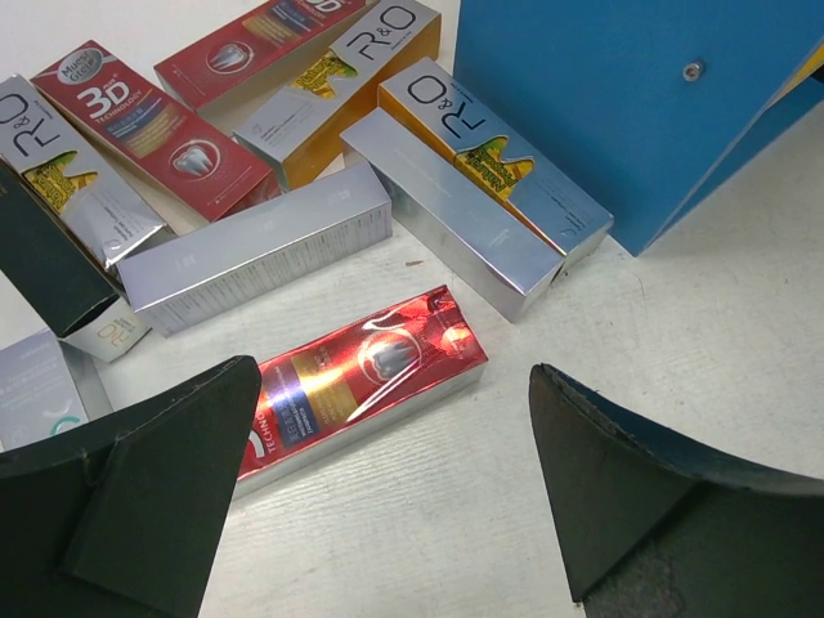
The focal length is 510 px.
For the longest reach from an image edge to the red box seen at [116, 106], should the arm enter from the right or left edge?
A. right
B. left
A. right
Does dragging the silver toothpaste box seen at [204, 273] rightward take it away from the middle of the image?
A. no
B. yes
A. no
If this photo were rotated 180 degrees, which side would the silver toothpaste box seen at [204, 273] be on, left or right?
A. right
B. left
A. right
